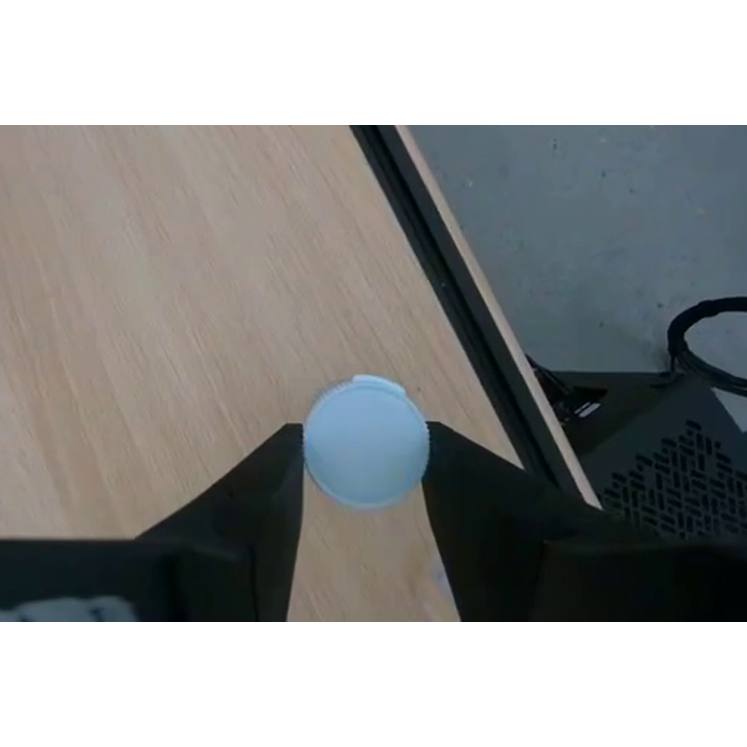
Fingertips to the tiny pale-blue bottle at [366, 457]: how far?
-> 14 mm.
